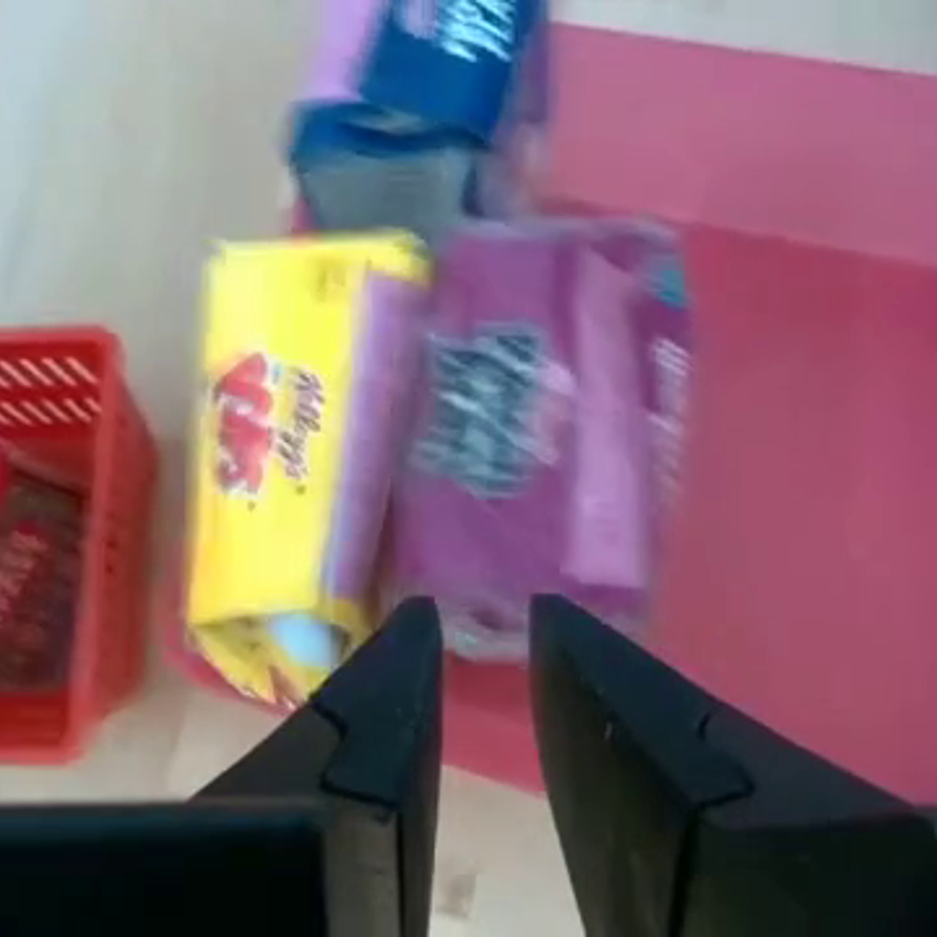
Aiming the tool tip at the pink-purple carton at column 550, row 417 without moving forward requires 1 cm to the right and 2 cm up.
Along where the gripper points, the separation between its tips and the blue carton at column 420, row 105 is 6 cm.
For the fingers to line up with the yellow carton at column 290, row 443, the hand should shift 3 cm to the left.
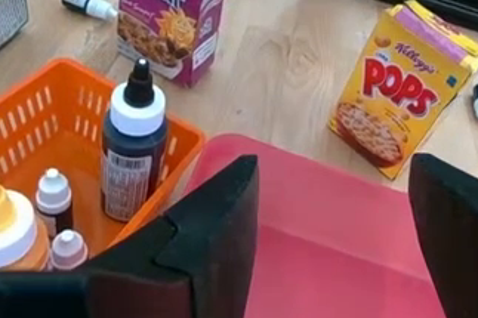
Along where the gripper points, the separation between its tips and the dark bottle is 13 cm.
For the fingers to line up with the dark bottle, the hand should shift 9 cm to the left.
